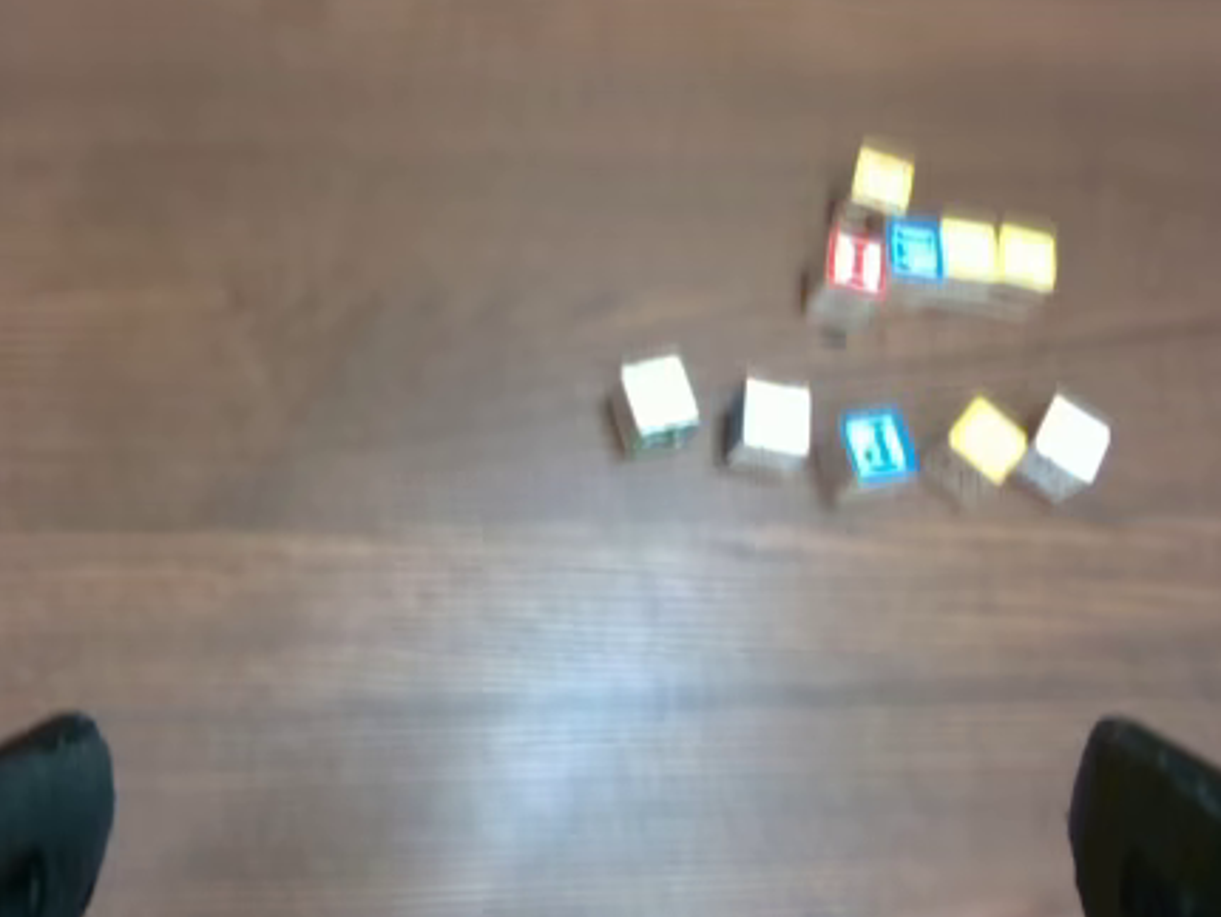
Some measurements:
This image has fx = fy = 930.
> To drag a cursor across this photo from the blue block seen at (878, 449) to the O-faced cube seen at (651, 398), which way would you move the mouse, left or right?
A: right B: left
B
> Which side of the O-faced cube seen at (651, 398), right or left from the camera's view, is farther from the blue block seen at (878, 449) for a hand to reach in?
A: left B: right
A
